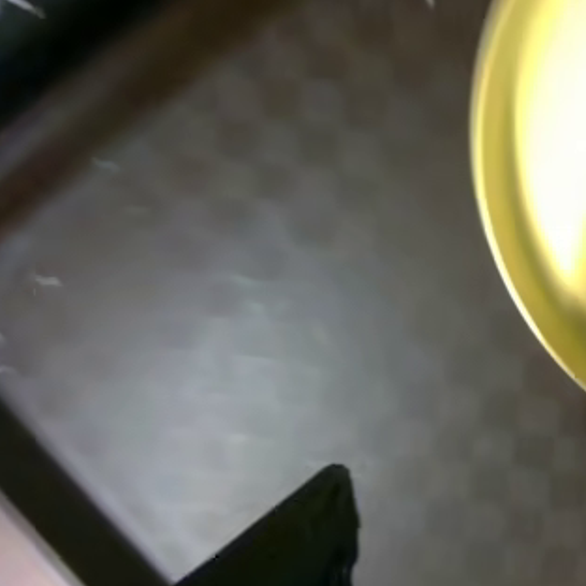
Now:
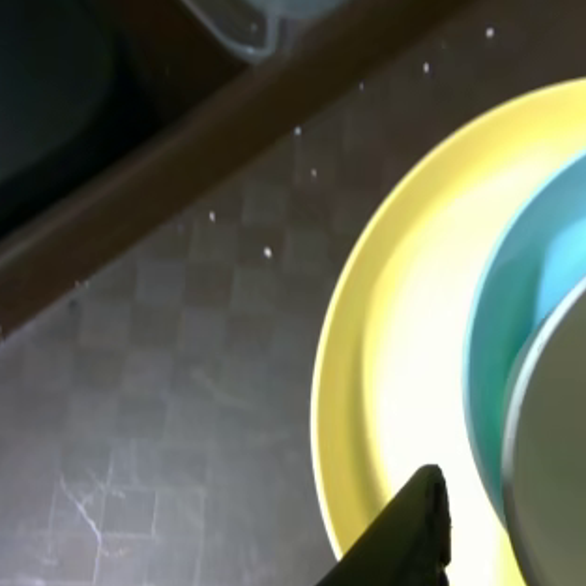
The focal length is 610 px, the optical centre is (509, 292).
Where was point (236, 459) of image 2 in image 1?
[401, 192]
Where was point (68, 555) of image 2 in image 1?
[266, 265]
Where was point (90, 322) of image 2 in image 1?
[274, 63]
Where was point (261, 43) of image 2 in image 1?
out of view
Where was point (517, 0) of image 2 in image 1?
out of view
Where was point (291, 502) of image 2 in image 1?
[448, 233]
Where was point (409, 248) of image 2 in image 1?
out of view
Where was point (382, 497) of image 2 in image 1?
[530, 231]
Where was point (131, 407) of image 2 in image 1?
[311, 141]
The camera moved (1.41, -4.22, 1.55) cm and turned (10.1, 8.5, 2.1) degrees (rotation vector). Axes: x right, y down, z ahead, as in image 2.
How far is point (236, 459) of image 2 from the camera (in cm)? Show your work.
In image 1: (401, 192)
Lens distortion: small
Corrected for the turn = (401, 192) rotated by (-10.1, -8.5, -2.1) degrees = (305, 305)
Disparity in y = 305 − 459 = -154 px
Pixels from centre = 305 − 292 = 13 px
Depth = (focal length × move down − pixels from centre × move ahead) ÷ disparity = (610 × (-4.22) − 13 × 1.55) ÷ (-154) = (-2574.2 − 20.15) ÷ (-154) = -2594.35 ÷ (-154) = 16.8 cm
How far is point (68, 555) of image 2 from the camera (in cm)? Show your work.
In image 1: (266, 265)
Lens distortion: too large to triangulate
Estimated depth ≈ 15.8 cm
